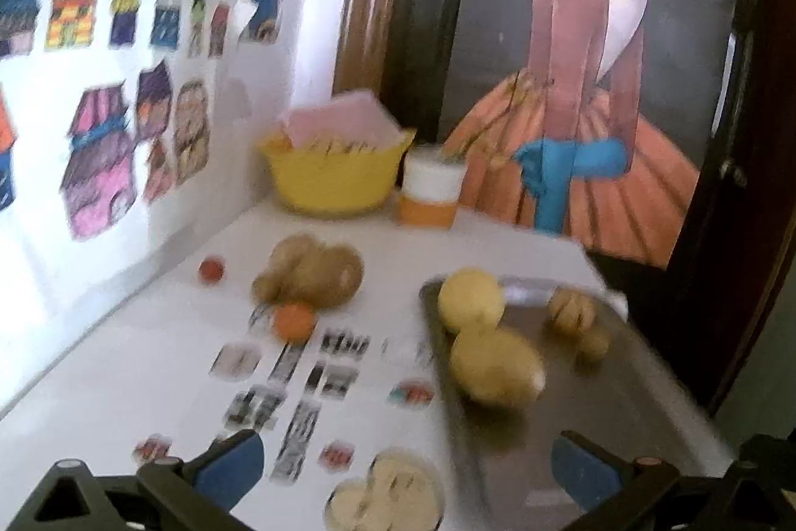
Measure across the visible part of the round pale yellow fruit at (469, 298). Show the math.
Physical size: about 5.5 cm
Edges: (438, 304), (503, 293)
Apparent size = sqrt((503 - 438)^2 + (304 - 293)^2) = 66 px
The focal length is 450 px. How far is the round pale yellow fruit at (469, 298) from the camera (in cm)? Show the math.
Distance from the camera = focal length * physical size / apparent size = 450 * 5.5 / 66 = 37.5 cm
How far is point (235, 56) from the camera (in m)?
0.43
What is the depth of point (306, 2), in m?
0.56
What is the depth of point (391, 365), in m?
0.33
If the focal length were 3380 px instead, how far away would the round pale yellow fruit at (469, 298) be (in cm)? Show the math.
Distance from the camera = focal length * physical size / apparent size = 3380 * 5.5 / 66 = 281.7 cm
